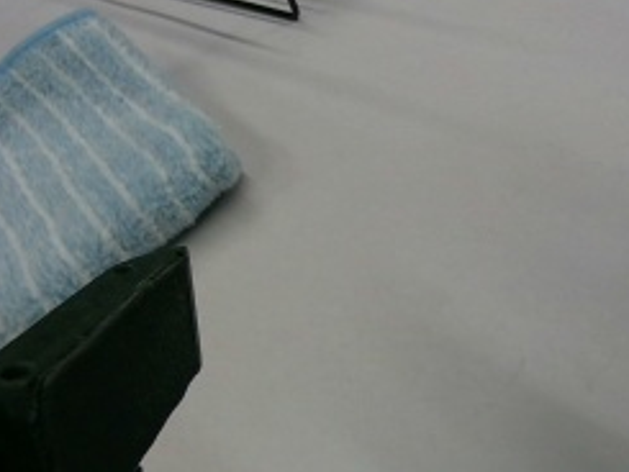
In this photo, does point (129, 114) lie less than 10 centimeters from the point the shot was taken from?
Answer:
No.
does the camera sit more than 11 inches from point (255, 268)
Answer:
No.
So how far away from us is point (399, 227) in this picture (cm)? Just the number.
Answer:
19
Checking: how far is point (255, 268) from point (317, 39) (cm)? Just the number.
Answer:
15
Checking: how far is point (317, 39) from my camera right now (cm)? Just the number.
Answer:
29
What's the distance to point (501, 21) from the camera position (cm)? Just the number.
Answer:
26
